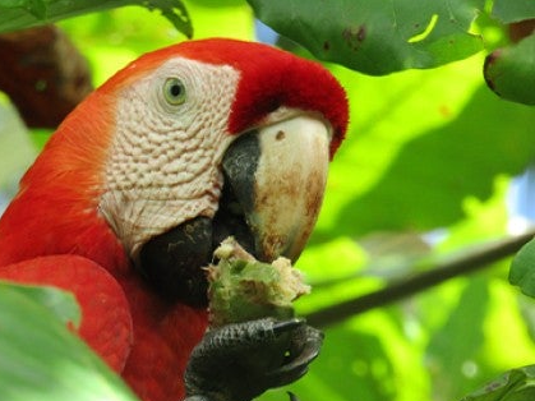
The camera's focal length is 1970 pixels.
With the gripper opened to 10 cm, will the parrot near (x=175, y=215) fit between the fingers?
no
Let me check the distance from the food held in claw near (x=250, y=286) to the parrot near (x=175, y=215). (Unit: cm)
roughly 7.4 cm
